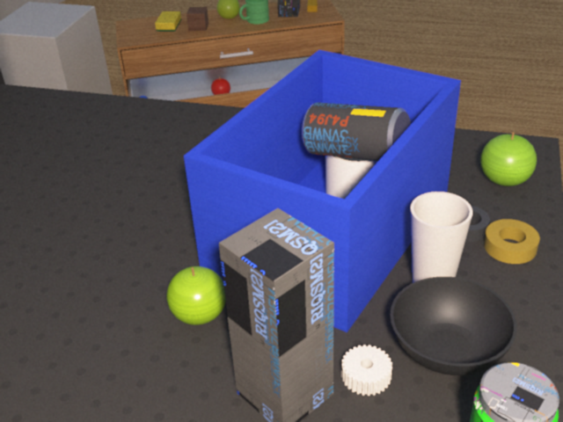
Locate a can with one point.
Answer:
(353,129)

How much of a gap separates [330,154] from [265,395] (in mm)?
336

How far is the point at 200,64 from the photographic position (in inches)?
95.97

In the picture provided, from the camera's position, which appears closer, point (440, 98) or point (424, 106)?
point (440, 98)

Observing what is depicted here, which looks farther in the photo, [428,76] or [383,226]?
[428,76]

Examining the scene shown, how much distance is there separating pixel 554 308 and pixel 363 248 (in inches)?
9.31

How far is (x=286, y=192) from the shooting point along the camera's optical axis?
2.336 ft

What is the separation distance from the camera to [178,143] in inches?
43.71

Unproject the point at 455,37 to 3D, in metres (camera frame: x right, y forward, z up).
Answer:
(0.882, 3.607, 0.882)

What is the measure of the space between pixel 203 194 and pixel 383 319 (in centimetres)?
24.3

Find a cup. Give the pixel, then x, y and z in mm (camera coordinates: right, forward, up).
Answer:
[438, 241], at (167, 755, -32)

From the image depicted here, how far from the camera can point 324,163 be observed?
1.043 meters

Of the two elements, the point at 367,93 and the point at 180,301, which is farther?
the point at 367,93

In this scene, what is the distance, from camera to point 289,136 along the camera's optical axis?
940mm

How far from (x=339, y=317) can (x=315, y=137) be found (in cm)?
23.2

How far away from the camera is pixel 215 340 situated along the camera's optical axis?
779 millimetres

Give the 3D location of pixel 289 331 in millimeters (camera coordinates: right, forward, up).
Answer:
(7, 605, -102)

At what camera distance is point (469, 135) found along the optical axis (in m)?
1.094

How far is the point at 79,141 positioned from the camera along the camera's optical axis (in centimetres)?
112.7
